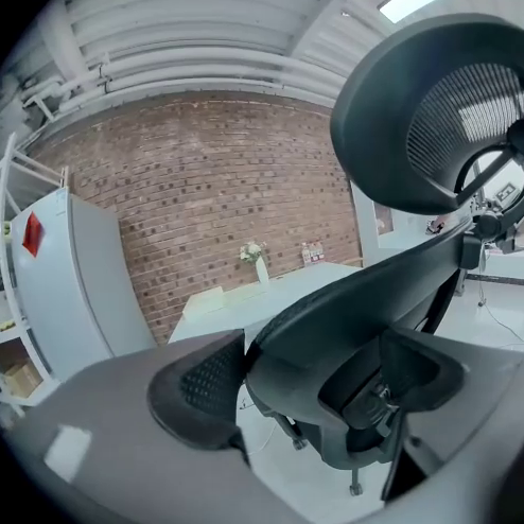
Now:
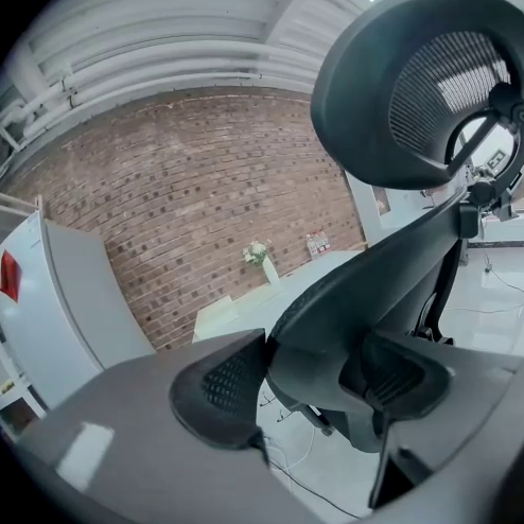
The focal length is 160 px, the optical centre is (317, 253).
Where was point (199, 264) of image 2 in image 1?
[199, 254]
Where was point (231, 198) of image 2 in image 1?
[238, 199]
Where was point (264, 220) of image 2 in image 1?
[265, 223]
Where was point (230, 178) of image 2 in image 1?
[240, 181]
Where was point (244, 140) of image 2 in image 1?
[258, 147]
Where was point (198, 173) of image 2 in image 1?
[211, 172]
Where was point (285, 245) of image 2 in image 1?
[281, 249]
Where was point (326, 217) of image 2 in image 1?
[325, 229]
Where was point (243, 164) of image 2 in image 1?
[253, 169]
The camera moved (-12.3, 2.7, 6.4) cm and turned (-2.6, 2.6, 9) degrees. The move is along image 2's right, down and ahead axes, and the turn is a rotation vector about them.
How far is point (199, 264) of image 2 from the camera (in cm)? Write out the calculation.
Match in image 1: (199, 254)
Lens distortion: too large to triangulate
Estimated depth ≈ 93.1 cm
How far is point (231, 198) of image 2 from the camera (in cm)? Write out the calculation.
Match in image 1: (238, 199)
Lens distortion: too large to triangulate
Estimated depth ≈ 105.2 cm
